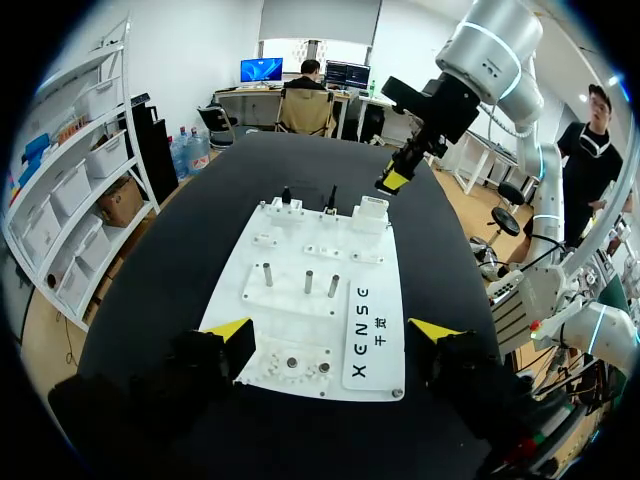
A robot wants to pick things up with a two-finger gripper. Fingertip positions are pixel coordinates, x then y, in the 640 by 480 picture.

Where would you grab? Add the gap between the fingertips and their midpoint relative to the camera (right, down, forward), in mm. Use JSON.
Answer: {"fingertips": [[350, 212], [390, 218]], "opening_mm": 71, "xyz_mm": [71, -50, 353]}

